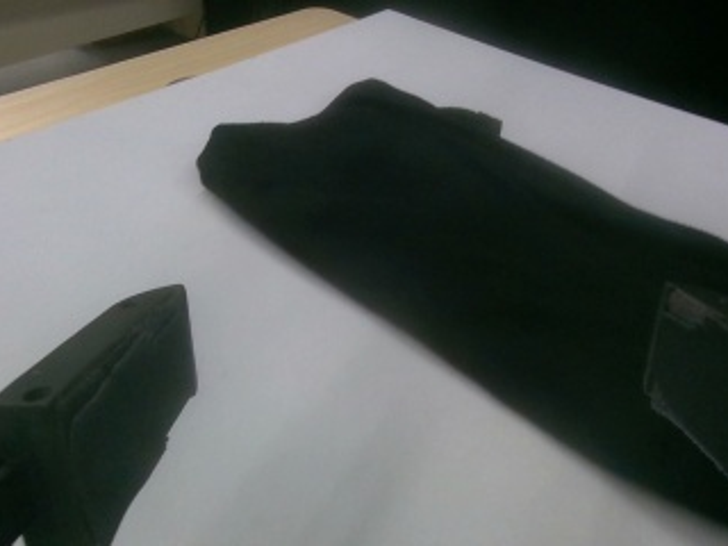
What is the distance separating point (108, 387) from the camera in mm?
69

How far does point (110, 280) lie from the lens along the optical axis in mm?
233

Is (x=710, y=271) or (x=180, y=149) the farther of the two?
(x=180, y=149)

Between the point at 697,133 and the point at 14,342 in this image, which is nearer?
the point at 14,342

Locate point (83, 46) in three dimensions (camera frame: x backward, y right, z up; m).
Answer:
(-1.366, -0.779, 0.628)

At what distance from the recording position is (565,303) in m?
0.238

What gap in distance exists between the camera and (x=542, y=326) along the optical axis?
22.6cm

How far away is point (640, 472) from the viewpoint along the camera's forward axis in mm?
186

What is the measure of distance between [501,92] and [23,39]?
134.6cm

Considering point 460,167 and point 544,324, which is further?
point 460,167

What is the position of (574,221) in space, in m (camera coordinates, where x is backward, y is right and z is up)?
(-0.281, 0.121, 0.029)

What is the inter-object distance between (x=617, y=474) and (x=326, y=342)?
12.7 cm

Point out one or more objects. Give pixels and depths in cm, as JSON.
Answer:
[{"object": "cloth", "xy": [478, 240], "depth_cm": 26.3}]

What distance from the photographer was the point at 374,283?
24.0cm

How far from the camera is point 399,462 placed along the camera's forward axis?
183 millimetres

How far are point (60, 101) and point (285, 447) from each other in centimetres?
34.3

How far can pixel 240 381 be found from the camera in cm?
20.2

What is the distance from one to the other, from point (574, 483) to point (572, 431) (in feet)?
0.069
